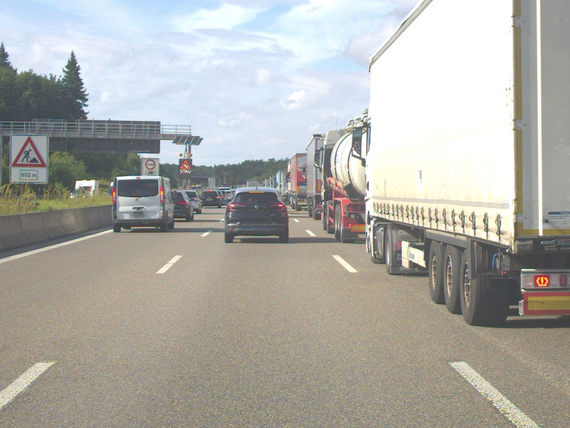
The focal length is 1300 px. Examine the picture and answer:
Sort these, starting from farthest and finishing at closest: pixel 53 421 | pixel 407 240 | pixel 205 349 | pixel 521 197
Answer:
pixel 407 240
pixel 205 349
pixel 521 197
pixel 53 421

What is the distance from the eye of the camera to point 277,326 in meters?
14.3

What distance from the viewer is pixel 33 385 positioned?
10020 millimetres

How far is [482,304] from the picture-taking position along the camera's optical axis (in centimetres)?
1410

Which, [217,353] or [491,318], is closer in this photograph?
[217,353]

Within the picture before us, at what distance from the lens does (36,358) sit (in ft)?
38.4

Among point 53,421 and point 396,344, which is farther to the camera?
point 396,344

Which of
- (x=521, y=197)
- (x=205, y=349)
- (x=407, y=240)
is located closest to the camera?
(x=521, y=197)

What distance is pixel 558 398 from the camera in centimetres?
950

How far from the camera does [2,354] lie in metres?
11.8

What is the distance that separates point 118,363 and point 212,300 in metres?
6.39

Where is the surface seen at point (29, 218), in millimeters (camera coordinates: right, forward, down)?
(-7110, 35950, 119)

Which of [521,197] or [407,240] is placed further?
[407,240]

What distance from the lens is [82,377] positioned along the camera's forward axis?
10418 millimetres

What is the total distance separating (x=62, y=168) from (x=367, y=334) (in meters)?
30.2

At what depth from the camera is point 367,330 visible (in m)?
13.9

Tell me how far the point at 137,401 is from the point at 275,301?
26.9ft

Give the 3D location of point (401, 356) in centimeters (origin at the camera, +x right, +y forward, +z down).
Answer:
(104, 1151, 126)

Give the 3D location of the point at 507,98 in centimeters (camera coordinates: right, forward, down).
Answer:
(203, 1183, -104)

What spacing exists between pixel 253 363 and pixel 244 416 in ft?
8.49

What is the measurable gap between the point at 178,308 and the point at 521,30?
680 centimetres

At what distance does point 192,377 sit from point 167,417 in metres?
1.80

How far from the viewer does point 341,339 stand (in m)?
13.1
